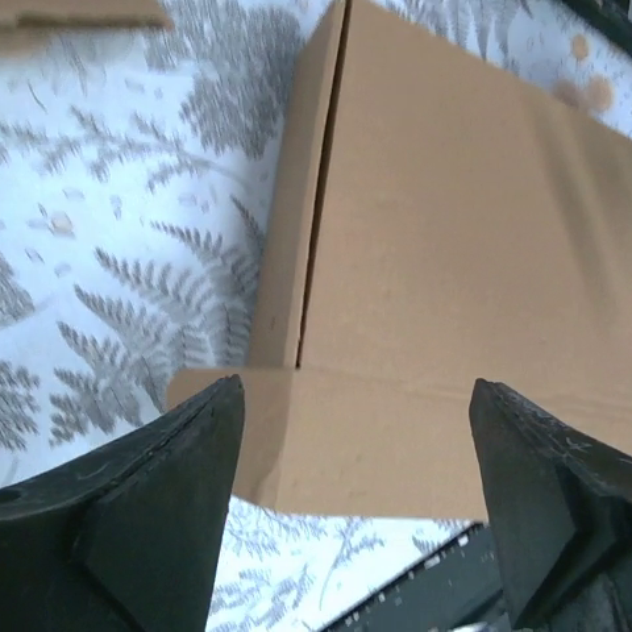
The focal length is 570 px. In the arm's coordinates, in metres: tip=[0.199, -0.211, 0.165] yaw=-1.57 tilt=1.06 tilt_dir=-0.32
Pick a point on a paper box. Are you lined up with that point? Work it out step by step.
Paper box: pixel (465, 224)
Going straight down, the gripper lands at: (208, 386)
Gap right in the image ≈ 0.109 m
Gap up in the image ≈ 0.083 m
Image right, in the arm's axes = (cos(yaw), sin(yaw)) = (cos(-1.57), sin(-1.57)) = (0.001, -1.000)
Image up, in the arm's axes = (-sin(yaw), cos(yaw)) = (1.000, 0.001)
Move = gap right × image right + gap up × image up = 0.109 × (0.001, -1.000) + 0.083 × (1.000, 0.001) = (0.083, -0.109) m
Target = tip + move = (0.199, -0.211) + (0.083, -0.109) = (0.282, -0.320) m
Length of the move = √(0.083² + (-0.109)²) = 0.137 m
Lined up (within 0.02 m)? 0.137 ≥ 0.02, so no
